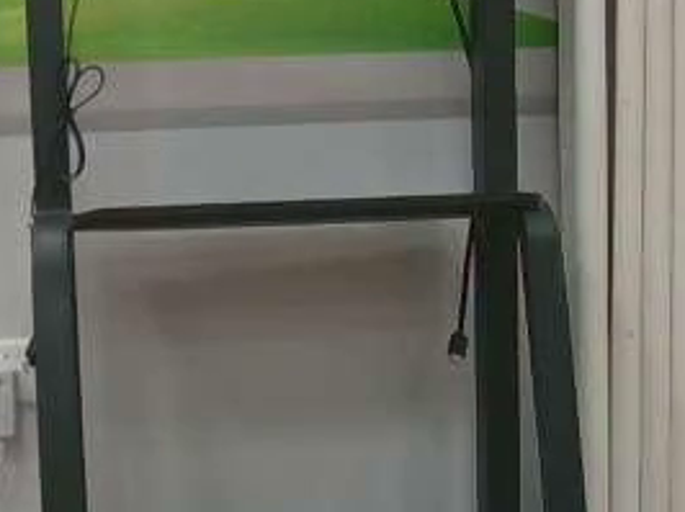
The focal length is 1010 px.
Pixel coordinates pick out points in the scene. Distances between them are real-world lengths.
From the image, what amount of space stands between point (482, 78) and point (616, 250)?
25.7 centimetres

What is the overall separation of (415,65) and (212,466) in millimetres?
582

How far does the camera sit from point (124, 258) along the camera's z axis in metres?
1.268

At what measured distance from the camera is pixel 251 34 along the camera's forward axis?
4.267 ft

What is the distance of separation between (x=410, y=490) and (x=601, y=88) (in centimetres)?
55.4

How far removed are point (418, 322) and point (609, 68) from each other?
0.382 m

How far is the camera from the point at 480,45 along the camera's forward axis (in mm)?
1242

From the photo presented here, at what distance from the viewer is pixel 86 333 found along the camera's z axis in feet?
4.128

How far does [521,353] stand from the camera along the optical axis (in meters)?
1.276

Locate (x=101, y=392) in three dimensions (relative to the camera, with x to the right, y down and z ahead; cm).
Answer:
(-31.0, 17.6, 126.6)

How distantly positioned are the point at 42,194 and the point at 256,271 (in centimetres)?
30.8

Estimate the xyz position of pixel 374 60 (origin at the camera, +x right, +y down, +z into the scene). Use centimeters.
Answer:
(3.6, -24.8, 133.3)

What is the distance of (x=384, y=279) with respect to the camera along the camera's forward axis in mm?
1337

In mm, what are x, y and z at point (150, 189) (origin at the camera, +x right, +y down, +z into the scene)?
(-246, -85, 1279)

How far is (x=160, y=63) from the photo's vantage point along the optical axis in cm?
127.9

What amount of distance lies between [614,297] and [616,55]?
0.920 feet

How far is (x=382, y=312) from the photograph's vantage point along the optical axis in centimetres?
133.7

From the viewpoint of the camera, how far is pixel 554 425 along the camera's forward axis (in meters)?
1.091
